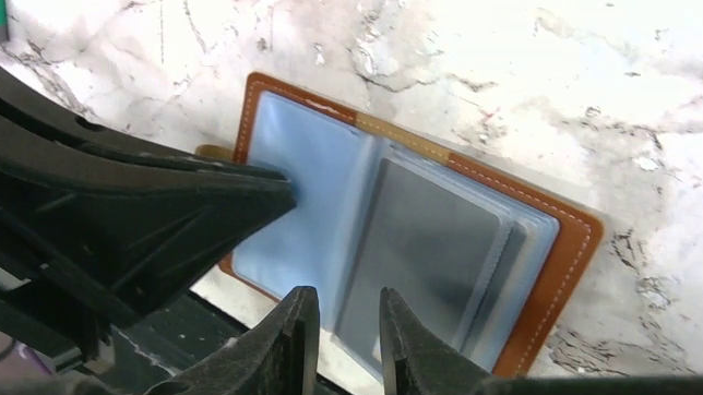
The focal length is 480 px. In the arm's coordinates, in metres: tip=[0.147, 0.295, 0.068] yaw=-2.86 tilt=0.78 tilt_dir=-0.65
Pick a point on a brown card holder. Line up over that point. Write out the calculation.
Brown card holder: pixel (578, 238)
Going straight down, the gripper lands at: (404, 262)
Offset right in the picture ~ 0.060 m
Offset up in the picture ~ 0.016 m
Picture right, in the arm's axes = (cos(yaw), sin(yaw)) = (cos(-2.86), sin(-2.86)) = (-0.961, -0.278)
Picture up, in the arm's axes = (-sin(yaw), cos(yaw)) = (0.278, -0.961)
Move = offset right * picture right + offset up * picture up = 0.060 * (-0.961, -0.278) + 0.016 * (0.278, -0.961) = (-0.053, -0.032) m
New position = tip + move = (0.147, 0.295) + (-0.053, -0.032) = (0.094, 0.263) m
Distance to move = sqrt((-0.053)**2 + (-0.032)**2) = 0.062 m
Lined up before moving (within 0.02 m)? 0.062 >= 0.02, so no
